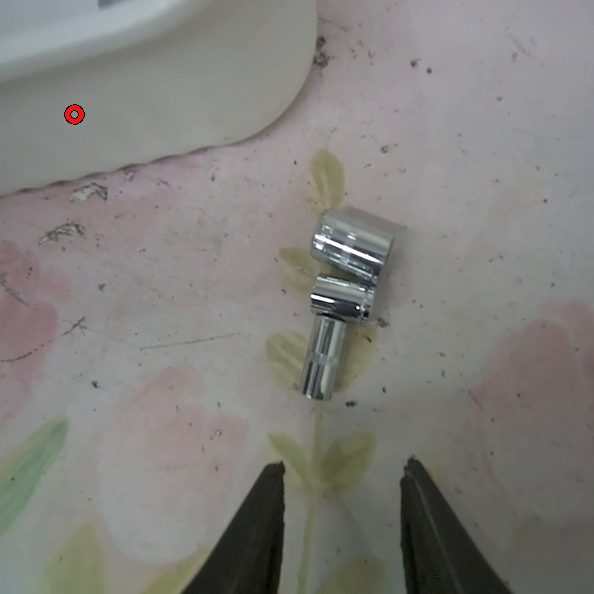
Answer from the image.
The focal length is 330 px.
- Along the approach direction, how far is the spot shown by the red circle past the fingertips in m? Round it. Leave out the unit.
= 0.04
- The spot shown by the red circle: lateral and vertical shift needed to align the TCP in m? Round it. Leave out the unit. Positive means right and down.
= [-0.07, -0.09]
